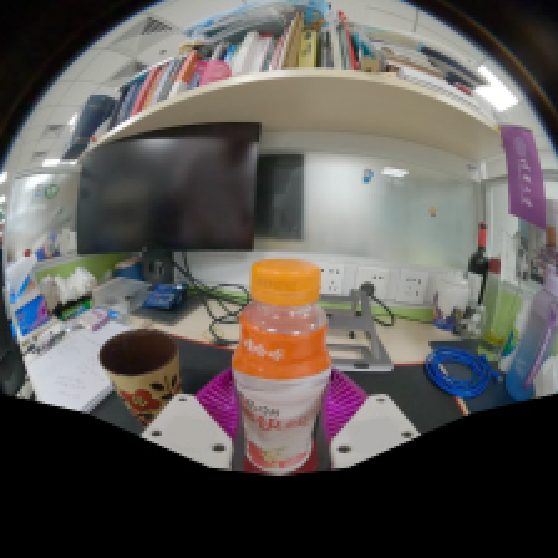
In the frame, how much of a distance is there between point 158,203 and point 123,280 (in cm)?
24.1

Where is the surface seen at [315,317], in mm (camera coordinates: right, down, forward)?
(17, 19, 103)

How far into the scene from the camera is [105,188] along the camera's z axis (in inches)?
16.21

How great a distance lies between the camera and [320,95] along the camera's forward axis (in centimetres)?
28.9

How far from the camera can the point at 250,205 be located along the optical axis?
1.563ft

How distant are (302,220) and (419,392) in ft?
1.519

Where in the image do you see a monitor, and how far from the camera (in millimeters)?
[168, 193], 448 millimeters

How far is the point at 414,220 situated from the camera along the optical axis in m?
0.479

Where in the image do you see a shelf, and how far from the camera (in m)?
[275, 100], 0.321 m

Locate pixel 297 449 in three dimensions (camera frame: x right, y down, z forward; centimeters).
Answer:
(1.2, 12.2, 11.7)

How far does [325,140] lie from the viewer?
1.545 ft

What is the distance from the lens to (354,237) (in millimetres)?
524

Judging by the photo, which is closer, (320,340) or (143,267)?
(320,340)

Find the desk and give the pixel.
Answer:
(409, 342)

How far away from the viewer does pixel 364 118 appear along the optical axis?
13.92 inches

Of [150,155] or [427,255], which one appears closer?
[150,155]

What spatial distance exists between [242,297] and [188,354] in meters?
0.260

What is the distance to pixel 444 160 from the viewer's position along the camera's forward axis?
1.322ft

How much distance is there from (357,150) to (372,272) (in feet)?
1.038

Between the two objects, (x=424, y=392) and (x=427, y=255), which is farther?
(x=427, y=255)

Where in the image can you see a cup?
(143,374)

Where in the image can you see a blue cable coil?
[459, 372]
